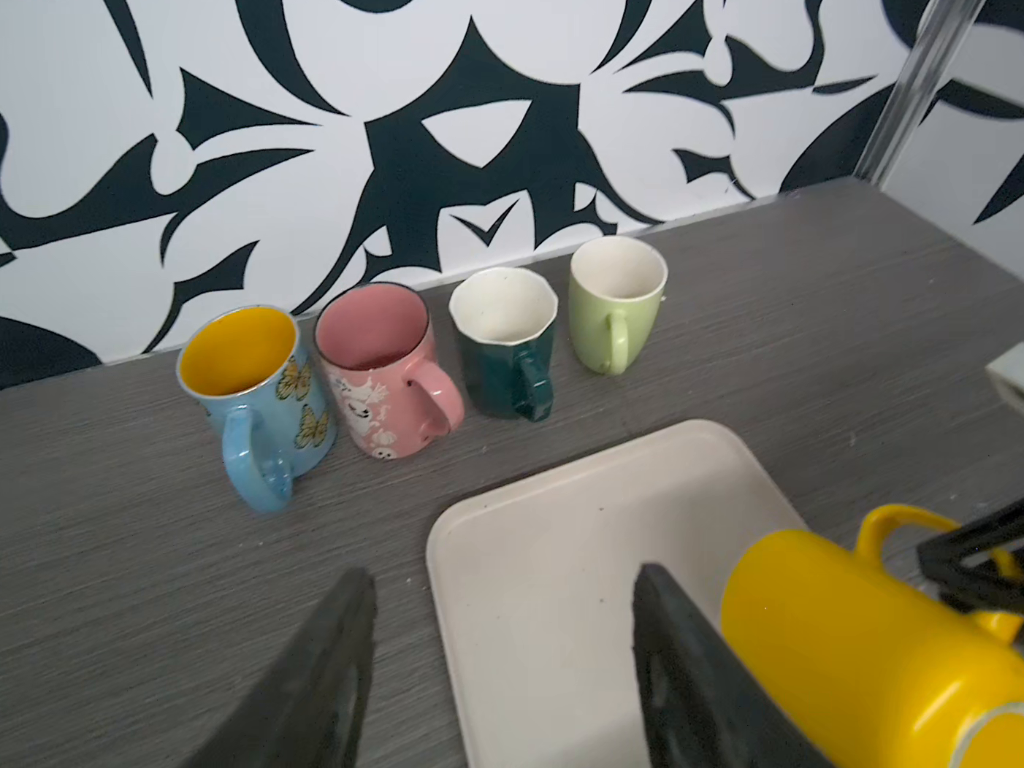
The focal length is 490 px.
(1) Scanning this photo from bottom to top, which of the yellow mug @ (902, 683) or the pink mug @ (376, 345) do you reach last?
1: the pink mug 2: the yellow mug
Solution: 1: the pink mug
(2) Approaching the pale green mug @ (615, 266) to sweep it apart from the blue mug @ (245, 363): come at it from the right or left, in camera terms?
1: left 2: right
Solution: 1: left
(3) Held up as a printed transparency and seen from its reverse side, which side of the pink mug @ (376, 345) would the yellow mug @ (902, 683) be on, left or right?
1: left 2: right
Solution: 1: left
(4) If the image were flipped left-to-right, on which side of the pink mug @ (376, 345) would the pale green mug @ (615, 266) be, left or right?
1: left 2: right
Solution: 1: left
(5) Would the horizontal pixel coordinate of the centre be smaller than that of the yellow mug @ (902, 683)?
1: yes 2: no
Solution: 1: yes
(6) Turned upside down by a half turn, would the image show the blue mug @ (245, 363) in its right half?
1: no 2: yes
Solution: 2: yes
